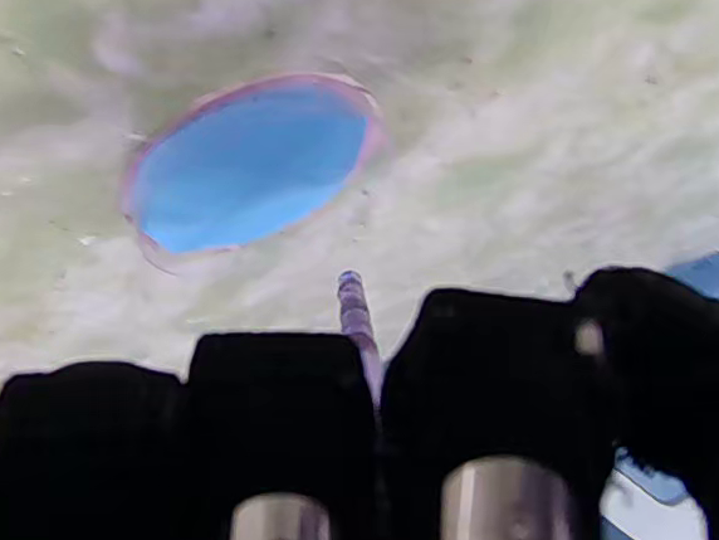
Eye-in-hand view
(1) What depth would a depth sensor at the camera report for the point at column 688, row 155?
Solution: around 40.8 centimeters
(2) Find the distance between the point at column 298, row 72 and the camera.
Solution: around 19.3 centimeters
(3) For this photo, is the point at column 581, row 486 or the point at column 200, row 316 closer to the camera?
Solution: the point at column 581, row 486
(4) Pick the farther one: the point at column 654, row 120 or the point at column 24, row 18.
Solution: the point at column 654, row 120
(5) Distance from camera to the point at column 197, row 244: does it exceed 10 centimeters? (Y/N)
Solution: Y
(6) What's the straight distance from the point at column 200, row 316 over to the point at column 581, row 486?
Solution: around 24.3 centimeters
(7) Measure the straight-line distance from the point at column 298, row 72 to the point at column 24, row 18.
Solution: around 7.8 centimeters
